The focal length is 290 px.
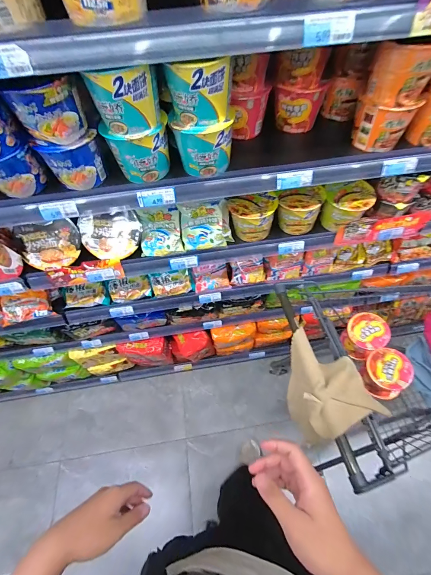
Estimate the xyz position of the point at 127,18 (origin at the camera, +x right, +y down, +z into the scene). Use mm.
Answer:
(-128, -394, 407)

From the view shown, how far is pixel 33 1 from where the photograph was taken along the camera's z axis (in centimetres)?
41.4

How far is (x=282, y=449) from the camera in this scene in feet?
1.24

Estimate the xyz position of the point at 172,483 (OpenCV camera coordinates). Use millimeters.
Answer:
(-196, 897, 1356)

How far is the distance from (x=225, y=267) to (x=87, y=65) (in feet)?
2.28

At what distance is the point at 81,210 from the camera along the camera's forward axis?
663mm

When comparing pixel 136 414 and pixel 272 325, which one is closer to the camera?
pixel 272 325

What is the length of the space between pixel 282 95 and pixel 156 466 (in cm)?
155.9

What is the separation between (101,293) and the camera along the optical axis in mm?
1021

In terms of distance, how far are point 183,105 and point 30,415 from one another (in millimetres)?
1628

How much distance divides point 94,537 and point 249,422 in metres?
1.16

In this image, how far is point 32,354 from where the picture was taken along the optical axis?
123.2 cm

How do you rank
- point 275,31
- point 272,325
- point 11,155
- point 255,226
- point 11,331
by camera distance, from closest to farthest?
point 275,31
point 11,155
point 255,226
point 11,331
point 272,325

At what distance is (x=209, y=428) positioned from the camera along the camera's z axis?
1.48 m

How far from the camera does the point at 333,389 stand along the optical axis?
2.183 feet

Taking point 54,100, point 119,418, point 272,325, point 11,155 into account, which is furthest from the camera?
point 119,418

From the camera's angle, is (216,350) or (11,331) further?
(216,350)

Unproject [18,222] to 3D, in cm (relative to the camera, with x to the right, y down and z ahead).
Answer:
(-51.7, -17.2, 75.9)

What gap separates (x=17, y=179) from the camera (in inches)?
23.40

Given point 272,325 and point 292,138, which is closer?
point 292,138

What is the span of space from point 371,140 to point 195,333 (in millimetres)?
944

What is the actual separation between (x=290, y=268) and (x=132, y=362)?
35.73 inches

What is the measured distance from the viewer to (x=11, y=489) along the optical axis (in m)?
1.38
